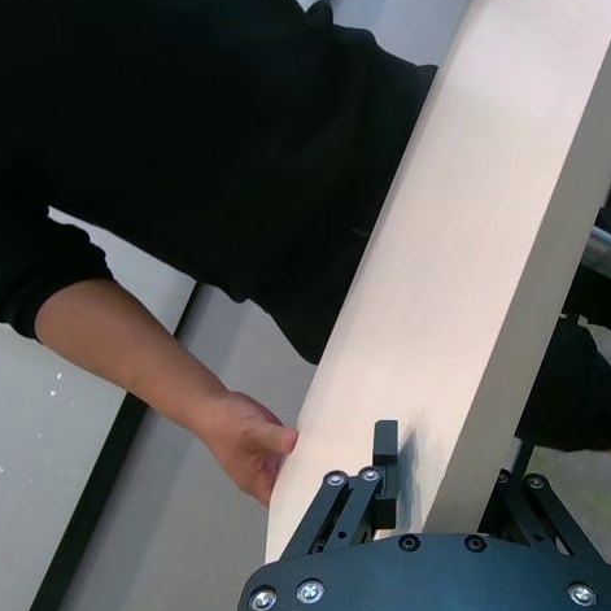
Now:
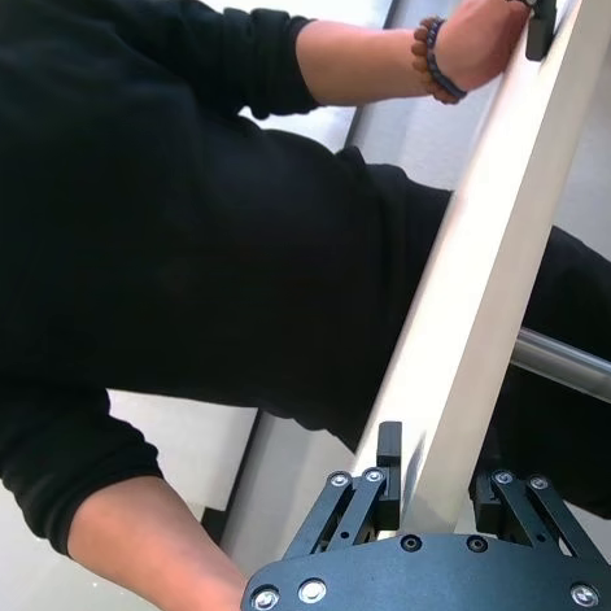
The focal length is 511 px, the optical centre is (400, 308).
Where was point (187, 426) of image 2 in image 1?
hidden
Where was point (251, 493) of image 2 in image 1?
hidden
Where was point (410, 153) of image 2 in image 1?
hidden
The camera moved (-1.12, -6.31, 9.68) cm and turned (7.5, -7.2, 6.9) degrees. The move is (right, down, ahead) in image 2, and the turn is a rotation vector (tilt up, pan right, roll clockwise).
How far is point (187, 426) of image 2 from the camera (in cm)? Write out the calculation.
Same point in image 1: hidden, so can't triangulate
Depth ≈ 110.6 cm
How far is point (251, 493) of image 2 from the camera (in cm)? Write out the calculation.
Same point in image 1: hidden, so can't triangulate
Depth ≈ 111.6 cm
